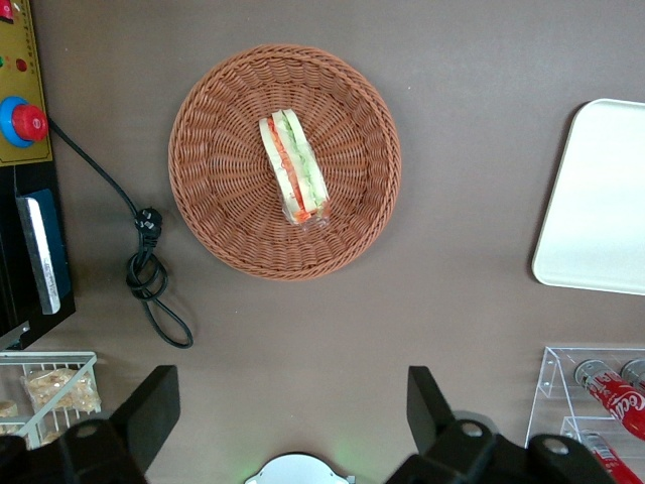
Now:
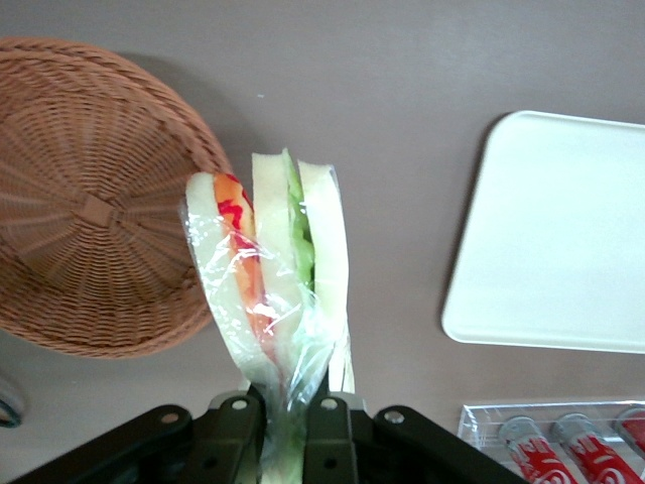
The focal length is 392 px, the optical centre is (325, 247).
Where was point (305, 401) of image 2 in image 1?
moved
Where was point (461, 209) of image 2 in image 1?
[549, 175]
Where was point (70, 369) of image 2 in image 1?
[235, 301]
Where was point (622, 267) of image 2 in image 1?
out of view
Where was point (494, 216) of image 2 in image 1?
[575, 180]
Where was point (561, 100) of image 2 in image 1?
[629, 91]
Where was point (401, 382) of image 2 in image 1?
[495, 322]
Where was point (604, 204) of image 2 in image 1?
out of view
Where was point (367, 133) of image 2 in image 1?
[482, 116]
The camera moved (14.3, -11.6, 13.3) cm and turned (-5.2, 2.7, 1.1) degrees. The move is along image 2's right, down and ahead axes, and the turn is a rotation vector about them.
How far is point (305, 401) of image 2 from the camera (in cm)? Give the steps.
Match in image 1: it moved, so can't triangulate
Estimated depth: about 12.1 cm
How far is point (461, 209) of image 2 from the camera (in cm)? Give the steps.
Match in image 1: (549, 175)
Lens distortion: small
With the camera's turn undone = (549, 175) rotated by (5.2, -2.7, -1.1) degrees = (528, 136)
Parallax in y = 136 - 209 = -73 px
Pixels from centre = 136 - 247 = -111 px
Depth = (focal length * move down - pixels from centre * move ahead) / parallax = (392 * (-11.6) - (-111) * 13.3) / (-73) = (-4547.2 - (-1476.3)) / (-73) = -3070.9 / (-73) = 42.1 cm
